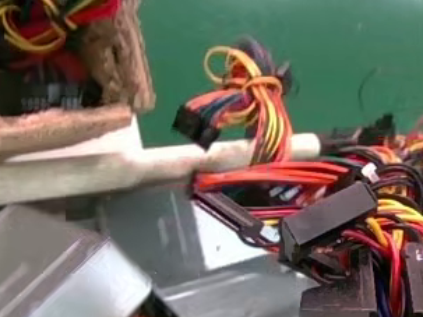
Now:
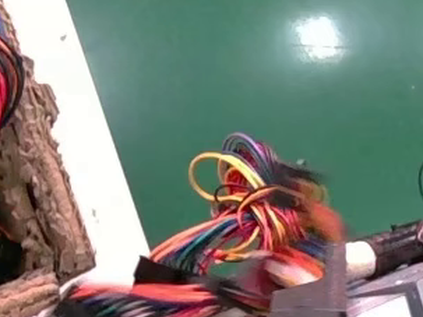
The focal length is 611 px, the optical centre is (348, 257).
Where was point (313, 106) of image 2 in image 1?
[269, 29]
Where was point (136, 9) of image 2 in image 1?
out of view
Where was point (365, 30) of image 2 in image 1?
out of view
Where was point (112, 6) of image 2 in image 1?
out of view
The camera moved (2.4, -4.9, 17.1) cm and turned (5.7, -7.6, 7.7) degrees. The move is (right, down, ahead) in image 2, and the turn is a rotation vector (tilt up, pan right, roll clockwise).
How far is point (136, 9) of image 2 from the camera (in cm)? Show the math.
In image 1: out of view, so can't triangulate
Depth by eye ≈ 123.7 cm
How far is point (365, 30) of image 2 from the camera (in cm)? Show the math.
In image 1: out of view, so can't triangulate
Depth by eye ≈ 159.9 cm
